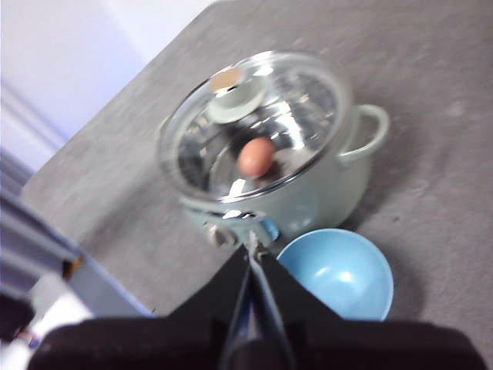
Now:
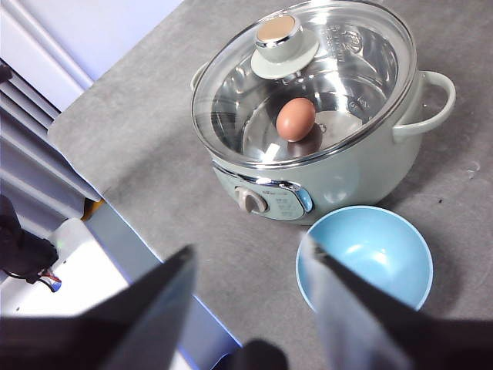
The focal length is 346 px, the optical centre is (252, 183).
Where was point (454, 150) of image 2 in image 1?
[401, 172]
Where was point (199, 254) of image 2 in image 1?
[176, 295]
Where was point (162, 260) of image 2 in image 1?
[142, 305]
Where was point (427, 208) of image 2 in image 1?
[386, 227]
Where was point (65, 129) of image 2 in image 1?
[38, 188]
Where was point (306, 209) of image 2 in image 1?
[273, 237]
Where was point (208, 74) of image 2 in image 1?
[171, 124]
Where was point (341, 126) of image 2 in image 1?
[300, 159]
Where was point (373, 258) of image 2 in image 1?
[340, 279]
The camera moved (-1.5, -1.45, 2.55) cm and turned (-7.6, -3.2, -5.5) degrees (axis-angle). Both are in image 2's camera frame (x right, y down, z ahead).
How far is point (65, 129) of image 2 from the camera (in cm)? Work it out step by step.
Same point in image 1: (38, 188)
Lens distortion: small
With the camera's turn undone = (38, 188) rotated by (7.6, 3.2, 5.5) degrees = (64, 123)
Parallax in y = 123 - 129 = -6 px, too small to triangulate
Estimated depth ≈ 74.9 cm
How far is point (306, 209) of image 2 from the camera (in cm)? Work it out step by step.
Same point in image 1: (273, 237)
Lens distortion: small
With the camera's turn undone = (273, 237) rotated by (7.6, 3.2, 5.5) degrees = (289, 194)
Parallax in x = 289 - 306 = -17 px
Pixels from centre = 289 - 252 = 37 px
Depth = (focal length · move right - pixels from centre · move ahead) / parallax = (346 · (-1.5) - 37 · 2.55) / (-17) = (-519 - 94.35) / (-17) = -613.35 / (-17) = 36.1 cm
